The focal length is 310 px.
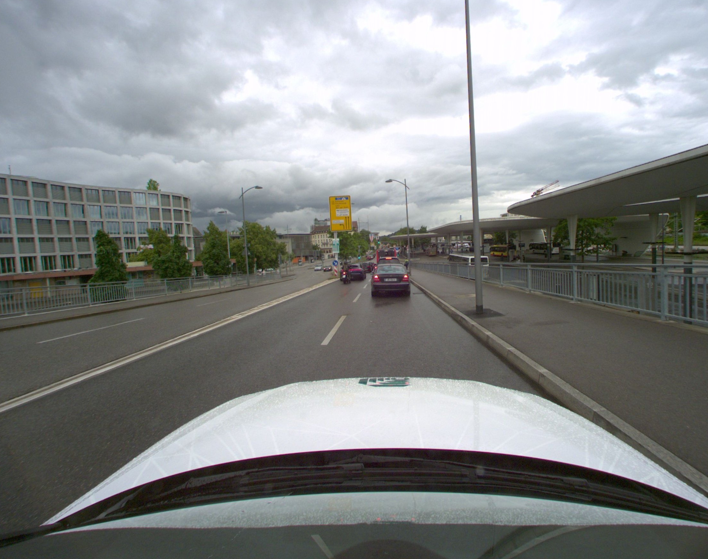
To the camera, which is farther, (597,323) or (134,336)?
(134,336)

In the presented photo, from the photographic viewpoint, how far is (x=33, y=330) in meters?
9.83

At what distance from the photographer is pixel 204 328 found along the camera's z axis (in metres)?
8.09

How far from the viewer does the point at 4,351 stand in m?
6.86

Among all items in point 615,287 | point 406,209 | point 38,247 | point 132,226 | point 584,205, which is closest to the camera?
point 615,287

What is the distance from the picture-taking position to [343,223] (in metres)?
33.0

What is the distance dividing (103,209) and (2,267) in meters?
19.9

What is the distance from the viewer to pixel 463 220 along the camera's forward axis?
4141cm

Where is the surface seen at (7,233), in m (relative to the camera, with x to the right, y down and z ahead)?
(-63.68, -8.73, 62.95)

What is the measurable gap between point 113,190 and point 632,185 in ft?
311

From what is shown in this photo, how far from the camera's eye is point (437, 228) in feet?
181

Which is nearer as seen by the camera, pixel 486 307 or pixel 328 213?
pixel 486 307

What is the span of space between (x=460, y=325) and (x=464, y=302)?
2171 millimetres

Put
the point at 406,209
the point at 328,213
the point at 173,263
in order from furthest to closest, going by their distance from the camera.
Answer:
the point at 328,213
the point at 406,209
the point at 173,263

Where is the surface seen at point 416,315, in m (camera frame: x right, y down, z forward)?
(1.73, 0.96, 8.41)

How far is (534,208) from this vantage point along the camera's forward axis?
20945 mm

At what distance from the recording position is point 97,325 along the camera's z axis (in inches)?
387

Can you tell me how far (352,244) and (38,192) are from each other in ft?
212

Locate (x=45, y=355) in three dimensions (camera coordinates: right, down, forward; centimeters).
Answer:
(-560, 135, 631)

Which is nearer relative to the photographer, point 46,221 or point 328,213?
point 328,213

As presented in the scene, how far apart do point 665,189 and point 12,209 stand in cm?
9251

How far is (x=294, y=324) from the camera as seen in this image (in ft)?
25.2

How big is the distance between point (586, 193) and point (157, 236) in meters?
63.0
